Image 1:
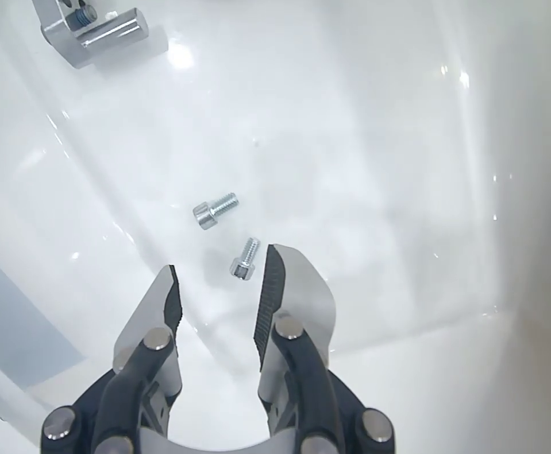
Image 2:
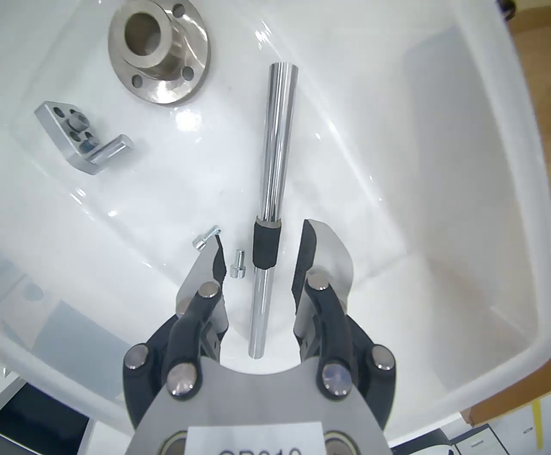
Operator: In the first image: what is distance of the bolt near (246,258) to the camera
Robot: 16.2 cm
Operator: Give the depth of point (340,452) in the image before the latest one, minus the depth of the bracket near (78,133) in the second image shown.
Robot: -6.6 cm
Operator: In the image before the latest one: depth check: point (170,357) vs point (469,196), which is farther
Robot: Point (469,196)
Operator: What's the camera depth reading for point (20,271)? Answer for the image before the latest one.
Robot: 16.8 cm
